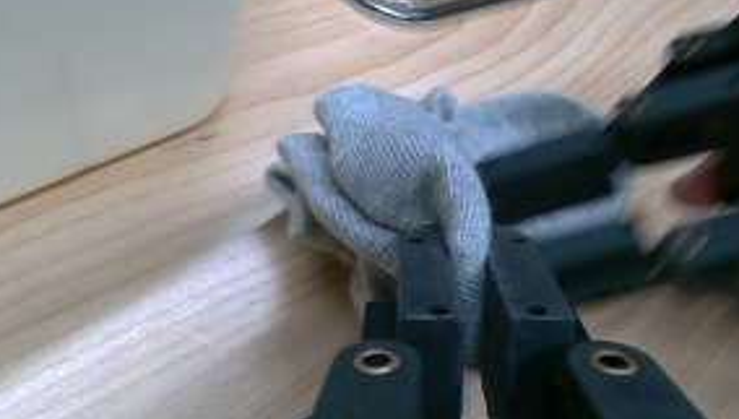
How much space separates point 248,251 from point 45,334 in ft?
0.173

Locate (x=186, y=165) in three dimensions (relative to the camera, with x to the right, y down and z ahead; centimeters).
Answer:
(-5.4, -1.3, 17.4)

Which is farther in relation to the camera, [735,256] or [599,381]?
[735,256]

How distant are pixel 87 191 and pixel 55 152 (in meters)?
0.017

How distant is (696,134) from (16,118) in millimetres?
161

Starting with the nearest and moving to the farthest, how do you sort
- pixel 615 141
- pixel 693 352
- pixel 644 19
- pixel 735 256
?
pixel 735 256
pixel 615 141
pixel 693 352
pixel 644 19

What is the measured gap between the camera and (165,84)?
15.3 centimetres

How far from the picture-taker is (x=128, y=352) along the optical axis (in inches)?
5.48

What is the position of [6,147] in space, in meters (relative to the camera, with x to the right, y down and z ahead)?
(-0.082, -0.014, 0.134)

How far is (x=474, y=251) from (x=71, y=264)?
0.357 feet

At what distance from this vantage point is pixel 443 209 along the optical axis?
0.097 metres

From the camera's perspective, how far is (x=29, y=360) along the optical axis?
13.3 cm

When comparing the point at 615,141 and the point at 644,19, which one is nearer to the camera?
the point at 615,141

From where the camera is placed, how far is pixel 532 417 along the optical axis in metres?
0.074

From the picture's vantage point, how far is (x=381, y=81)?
0.708ft

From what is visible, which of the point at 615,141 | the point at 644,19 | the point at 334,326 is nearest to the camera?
the point at 615,141

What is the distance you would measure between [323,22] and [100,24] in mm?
115

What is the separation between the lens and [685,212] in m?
0.219

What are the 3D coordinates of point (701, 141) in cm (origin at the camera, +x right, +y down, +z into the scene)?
(8.6, -1.8, 14.2)

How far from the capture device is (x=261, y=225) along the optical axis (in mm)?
168

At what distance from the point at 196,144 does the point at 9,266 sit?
6.0 centimetres

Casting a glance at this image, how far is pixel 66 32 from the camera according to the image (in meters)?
0.120
